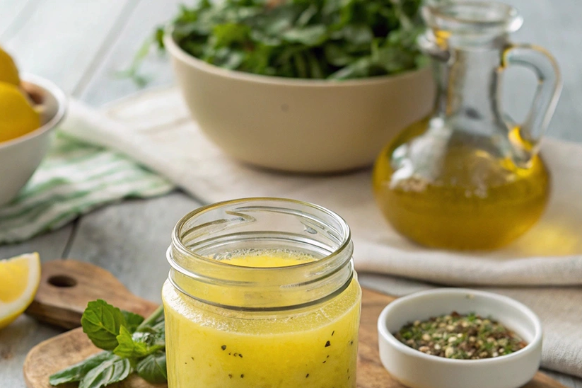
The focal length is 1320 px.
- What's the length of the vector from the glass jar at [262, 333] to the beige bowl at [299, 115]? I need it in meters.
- approx. 0.271 m
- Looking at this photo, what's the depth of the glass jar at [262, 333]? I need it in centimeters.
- approx. 53.5 cm
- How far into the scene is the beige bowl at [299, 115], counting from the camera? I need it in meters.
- approx. 0.775 m
